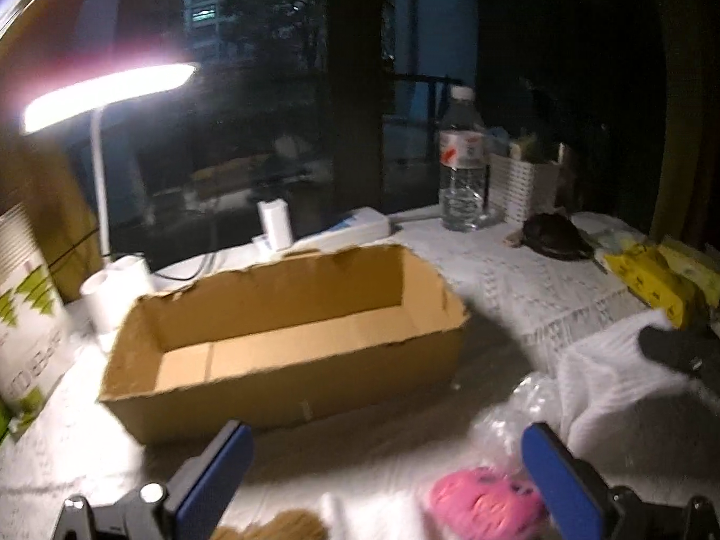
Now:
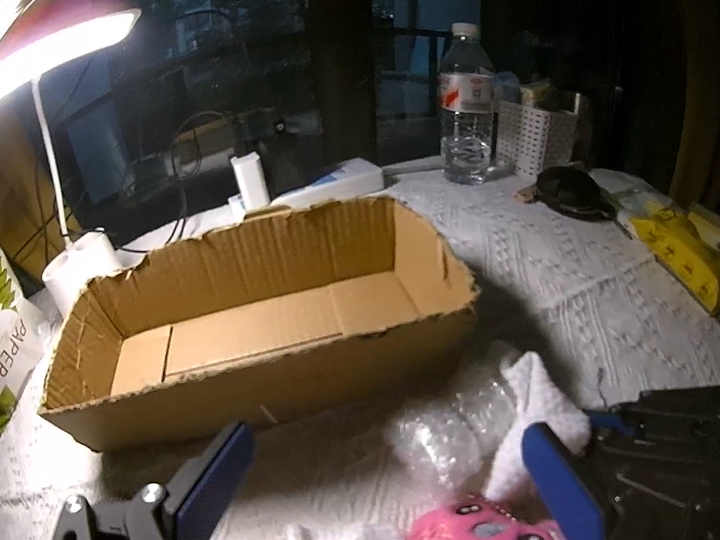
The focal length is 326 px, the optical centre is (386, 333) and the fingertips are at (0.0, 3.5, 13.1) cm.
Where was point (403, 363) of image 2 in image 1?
[414, 369]
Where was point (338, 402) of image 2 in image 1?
[361, 401]
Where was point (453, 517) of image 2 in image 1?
[461, 474]
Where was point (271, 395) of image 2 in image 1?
[305, 395]
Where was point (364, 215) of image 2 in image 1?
[379, 259]
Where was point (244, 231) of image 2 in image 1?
[281, 267]
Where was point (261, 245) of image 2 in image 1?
[295, 280]
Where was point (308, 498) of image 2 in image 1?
[338, 475]
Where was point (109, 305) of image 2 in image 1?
[155, 321]
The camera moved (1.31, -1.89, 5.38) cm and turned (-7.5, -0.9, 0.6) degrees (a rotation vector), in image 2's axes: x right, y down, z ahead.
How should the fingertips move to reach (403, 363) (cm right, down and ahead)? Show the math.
In image 1: (414, 369)
Lens distortion: small
Corrected for the turn = (414, 369) rotated by (7.5, 0.9, -0.6) degrees = (419, 326)
Parallax in y = 326 - 363 = -37 px
Pixels from centre = 326 - 333 = -7 px
Depth = (focal length * move down - pixels from centre * move ahead) / parallax = (326 * (-1.89) - (-7) * 5.38) / (-37) = (-616.14 - (-37.66)) / (-37) = -578.48 / (-37) = 15.6 cm
Right of the camera = (x - centre x) * depth / focal length = (403 - 386) * 15.6 / 326 = 0.8 cm
Down from the camera = (y - centre y) * depth / focal length = (363 - 333) * 15.6 / 326 = 1.4 cm
From the fingertips = (right, down, depth) - fingertips = (0.8, 1.4, 15.6) - (0.0, 3.5, 13.1) = (0.8, -2.1, 2.5) cm
Between the fingers? no
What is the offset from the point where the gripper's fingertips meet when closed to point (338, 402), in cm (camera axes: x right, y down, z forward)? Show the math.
In image 1: (361, 401)
Lens distortion: small
Corrected for the turn = (361, 401) rotated by (7.5, 0.9, -0.6) degrees = (367, 358)
Parallax in y = 358 - 402 = -44 px
Pixels from centre = 358 - 333 = 25 px
Depth = (focal length * move down - pixels from centre * move ahead) / parallax = (326 * (-1.89) - 25 * 5.38) / (-44) = (-616.14 - 134.5) / (-44) = -750.64 / (-44) = 17.1 cm
Right of the camera = (x - centre x) * depth / focal length = (338 - 386) * 17.1 / 326 = -2.5 cm
Down from the camera = (y - centre y) * depth / focal length = (402 - 333) * 17.1 / 326 = 3.6 cm
From the fingertips = (right, down, depth) - fingertips = (-2.5, 3.6, 17.1) - (0.0, 3.5, 13.1) = (-2.5, 0.1, 4.0) cm
Between the fingers? no
